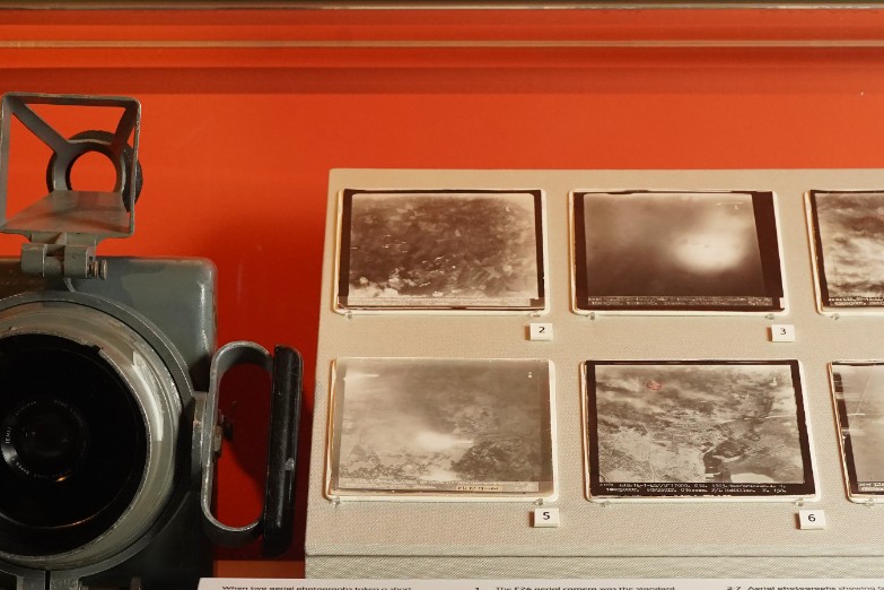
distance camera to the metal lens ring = 1.030m.
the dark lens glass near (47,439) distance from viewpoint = 1.029m.
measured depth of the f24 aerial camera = 1.027m.
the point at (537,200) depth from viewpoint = 1.135m.
